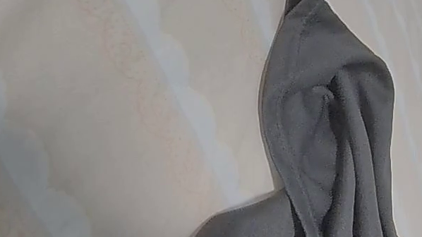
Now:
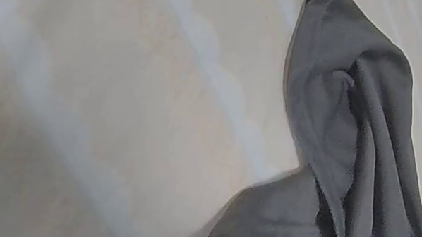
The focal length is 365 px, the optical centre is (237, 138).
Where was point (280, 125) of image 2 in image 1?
[254, 147]
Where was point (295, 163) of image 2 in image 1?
[269, 186]
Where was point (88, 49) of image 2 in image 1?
[45, 74]
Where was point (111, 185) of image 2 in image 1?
[70, 216]
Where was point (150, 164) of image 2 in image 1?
[111, 193]
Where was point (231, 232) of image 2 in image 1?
out of view
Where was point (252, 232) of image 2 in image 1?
out of view
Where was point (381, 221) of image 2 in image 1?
out of view
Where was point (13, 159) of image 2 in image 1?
out of view
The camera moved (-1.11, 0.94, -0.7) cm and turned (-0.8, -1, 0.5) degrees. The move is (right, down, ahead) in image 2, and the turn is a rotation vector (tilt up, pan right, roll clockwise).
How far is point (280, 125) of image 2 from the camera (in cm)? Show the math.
Same point in image 1: (254, 147)
Lens distortion: small
Without the rotation = (254, 147) rotated by (0.8, 1, -0.5) degrees = (260, 142)
Shift in x = 260 - 280 = -20 px
Pixels from centre = 260 - 237 = 23 px
Depth = (focal length * move right - pixels from centre * move ahead) / shift = (365 * (-1.11) - 23 * (-0.7)) / (-20) = (-405.15 - (-16.1)) / (-20) = -389.05 / (-20) = 19.5 cm
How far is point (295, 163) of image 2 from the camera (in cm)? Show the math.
Same point in image 1: (269, 186)
Lens distortion: small
Without the rotation = (269, 186) rotated by (0.8, 1, -0.5) degrees = (276, 181)
Shift in x = 276 - 295 = -19 px
Pixels from centre = 276 - 237 = 39 px
Depth = (focal length * move right - pixels from centre * move ahead) / shift = (365 * (-1.11) - 39 * (-0.7)) / (-19) = (-405.15 - (-27.3)) / (-19) = -377.85 / (-19) = 19.9 cm
